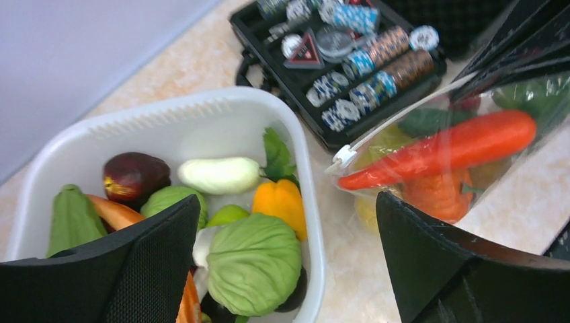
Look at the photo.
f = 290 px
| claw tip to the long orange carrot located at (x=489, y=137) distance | 16.2 cm |
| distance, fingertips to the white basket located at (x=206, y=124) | 26.2 cm |
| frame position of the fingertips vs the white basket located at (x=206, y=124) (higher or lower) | lower |
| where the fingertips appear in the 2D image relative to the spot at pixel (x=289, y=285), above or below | above |
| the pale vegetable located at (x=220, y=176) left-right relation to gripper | left |
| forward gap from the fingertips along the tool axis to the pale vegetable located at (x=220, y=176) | 16.4 cm |
